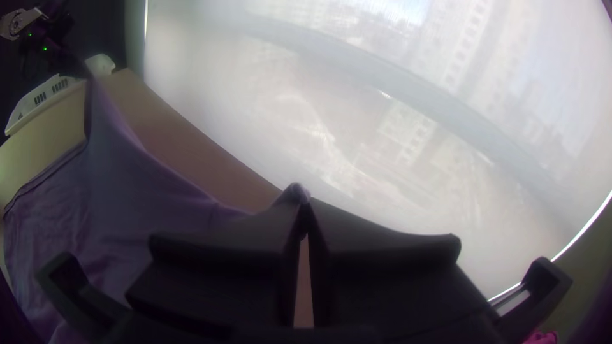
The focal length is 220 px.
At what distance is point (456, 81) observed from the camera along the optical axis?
1.014 feet

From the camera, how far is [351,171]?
52.1cm

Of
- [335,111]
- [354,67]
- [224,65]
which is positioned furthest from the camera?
[224,65]

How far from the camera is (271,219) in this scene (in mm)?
64

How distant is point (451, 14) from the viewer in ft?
0.860

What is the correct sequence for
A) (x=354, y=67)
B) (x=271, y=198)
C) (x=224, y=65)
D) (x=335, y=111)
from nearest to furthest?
(x=271, y=198)
(x=354, y=67)
(x=335, y=111)
(x=224, y=65)

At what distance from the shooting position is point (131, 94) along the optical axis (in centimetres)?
43.4

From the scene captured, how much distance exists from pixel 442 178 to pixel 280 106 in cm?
42.1

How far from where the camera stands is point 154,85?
2.999 ft

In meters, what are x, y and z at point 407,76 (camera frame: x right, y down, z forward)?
(0.184, -0.127, 0.357)

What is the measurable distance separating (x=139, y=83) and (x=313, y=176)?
57.7 cm

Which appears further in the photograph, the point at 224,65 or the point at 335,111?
the point at 224,65

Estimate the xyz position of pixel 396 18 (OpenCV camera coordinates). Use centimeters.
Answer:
(15.9, -22.6, 31.5)

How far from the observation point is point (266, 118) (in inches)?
23.33

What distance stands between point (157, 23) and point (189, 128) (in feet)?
2.416

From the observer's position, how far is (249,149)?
0.690m

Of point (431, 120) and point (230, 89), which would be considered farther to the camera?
point (230, 89)

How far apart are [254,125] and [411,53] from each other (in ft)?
1.523

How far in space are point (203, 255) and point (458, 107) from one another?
42.5 cm

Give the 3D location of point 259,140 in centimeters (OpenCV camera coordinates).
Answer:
(-14.2, -1.7, 64.6)

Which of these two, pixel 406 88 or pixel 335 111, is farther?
pixel 335 111

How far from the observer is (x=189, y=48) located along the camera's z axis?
25.30 inches

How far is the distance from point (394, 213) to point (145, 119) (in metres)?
0.627
